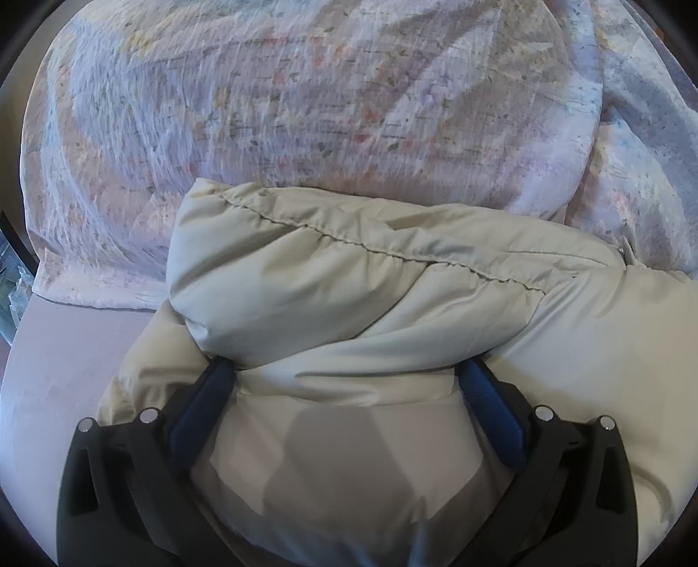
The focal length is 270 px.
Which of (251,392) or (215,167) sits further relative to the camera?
(215,167)

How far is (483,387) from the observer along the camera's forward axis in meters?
0.086

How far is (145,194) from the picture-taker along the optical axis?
23.0 cm

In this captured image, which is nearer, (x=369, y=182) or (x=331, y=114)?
(x=331, y=114)

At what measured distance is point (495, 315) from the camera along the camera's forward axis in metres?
0.094

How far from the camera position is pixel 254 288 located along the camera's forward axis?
0.286 ft

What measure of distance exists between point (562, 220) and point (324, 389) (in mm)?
354

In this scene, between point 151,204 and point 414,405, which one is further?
point 151,204

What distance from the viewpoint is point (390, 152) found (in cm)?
21.7

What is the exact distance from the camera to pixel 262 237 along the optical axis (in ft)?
0.297

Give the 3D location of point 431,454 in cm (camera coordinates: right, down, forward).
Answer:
(3.0, 6.1, 8.2)

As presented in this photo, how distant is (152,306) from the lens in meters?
0.292

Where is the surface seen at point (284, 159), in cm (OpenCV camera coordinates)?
(-5.7, -11.5, 21.6)

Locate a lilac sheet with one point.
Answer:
(66,362)

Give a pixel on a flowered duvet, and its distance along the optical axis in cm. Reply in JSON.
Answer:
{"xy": [306, 96], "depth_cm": 17.8}

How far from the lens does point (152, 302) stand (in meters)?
0.292

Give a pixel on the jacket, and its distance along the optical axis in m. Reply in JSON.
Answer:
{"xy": [349, 279], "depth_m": 0.090}

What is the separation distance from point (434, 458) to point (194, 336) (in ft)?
0.348

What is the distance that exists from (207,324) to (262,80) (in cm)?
19.8

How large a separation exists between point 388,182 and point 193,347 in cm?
21.2
